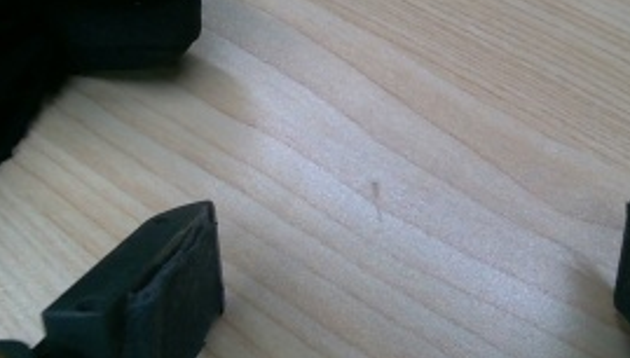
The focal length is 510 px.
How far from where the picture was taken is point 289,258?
0.352 ft

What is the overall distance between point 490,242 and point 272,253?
1.81 inches

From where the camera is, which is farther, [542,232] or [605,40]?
[605,40]

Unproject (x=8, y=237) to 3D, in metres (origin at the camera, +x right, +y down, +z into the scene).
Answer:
(-0.065, 0.013, 0.116)

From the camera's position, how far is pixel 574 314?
0.094 m

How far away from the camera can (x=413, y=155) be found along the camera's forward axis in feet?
0.384

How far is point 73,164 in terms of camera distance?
12.5 centimetres

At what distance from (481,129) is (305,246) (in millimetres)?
50

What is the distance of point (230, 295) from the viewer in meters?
0.105

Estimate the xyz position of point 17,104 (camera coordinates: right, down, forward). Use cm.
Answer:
(-7.0, -1.8, 13.0)

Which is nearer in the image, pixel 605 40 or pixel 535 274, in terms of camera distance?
pixel 535 274

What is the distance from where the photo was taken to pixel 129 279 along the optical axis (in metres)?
0.065

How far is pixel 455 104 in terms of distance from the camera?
123 mm

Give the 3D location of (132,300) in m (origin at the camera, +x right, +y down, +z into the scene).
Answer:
(-0.022, 0.015, 0.063)

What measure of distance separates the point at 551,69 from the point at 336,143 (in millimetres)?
60

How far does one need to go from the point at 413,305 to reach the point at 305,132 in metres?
0.049

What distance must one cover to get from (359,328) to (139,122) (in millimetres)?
73

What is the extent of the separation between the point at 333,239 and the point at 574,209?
0.175 ft

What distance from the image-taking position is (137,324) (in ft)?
0.208

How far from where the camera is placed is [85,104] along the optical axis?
134 millimetres

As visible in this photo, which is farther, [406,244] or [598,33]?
[598,33]
